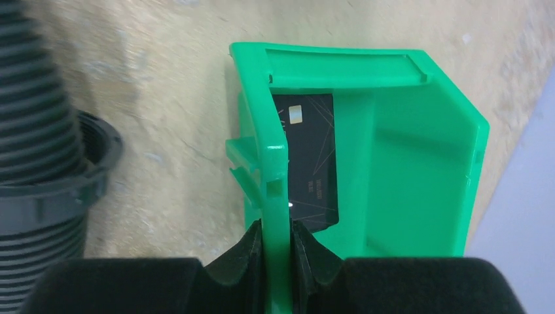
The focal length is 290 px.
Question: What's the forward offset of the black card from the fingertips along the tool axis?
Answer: approximately 0.055 m

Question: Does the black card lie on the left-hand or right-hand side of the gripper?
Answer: right

